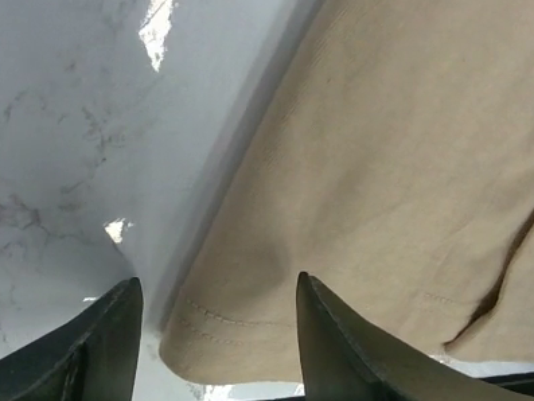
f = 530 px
(1) Could you estimate how far the tan cloth at (466, 55) is from the fingertips of the gripper?
Solution: 102 millimetres
